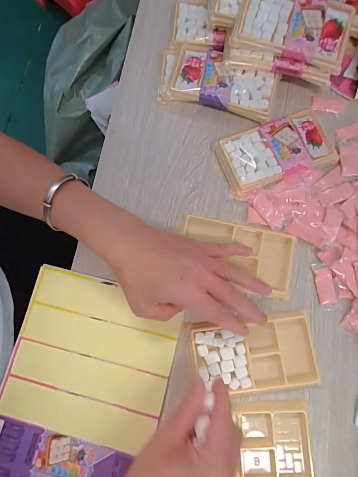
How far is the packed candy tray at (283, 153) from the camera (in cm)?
37.1
